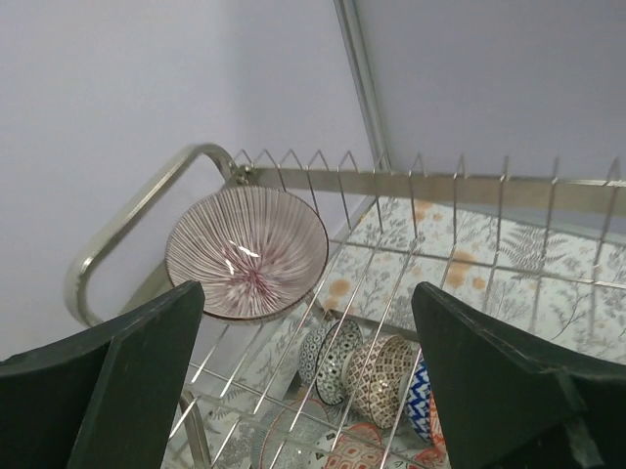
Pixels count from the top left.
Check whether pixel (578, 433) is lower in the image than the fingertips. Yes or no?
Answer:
Yes.
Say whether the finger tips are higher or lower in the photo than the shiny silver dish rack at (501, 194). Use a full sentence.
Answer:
The finger tips are lower in the photo.
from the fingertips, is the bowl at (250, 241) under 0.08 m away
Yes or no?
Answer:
no
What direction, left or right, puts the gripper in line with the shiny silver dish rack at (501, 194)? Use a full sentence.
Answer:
In the photo, the shiny silver dish rack at (501, 194) is found to the right of the gripper.
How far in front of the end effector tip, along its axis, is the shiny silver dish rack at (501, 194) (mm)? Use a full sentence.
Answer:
The fingertips would come level with the shiny silver dish rack at (501, 194) after a forward move of 119 mm.
